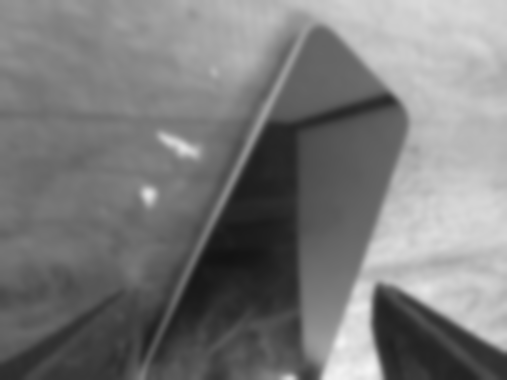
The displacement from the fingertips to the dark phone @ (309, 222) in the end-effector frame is 20 mm right, 8 mm up and 36 mm forward.
